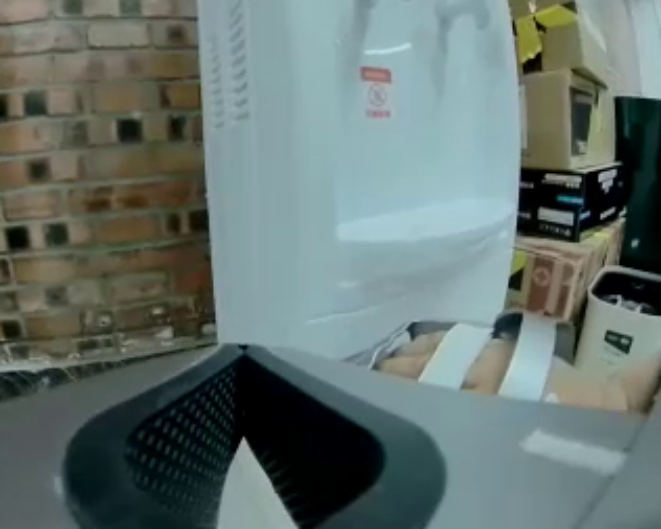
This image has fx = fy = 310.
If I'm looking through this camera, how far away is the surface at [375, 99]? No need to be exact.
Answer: 24cm.
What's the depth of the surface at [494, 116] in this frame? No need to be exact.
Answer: 33cm.
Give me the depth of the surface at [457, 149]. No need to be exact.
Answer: 32cm.
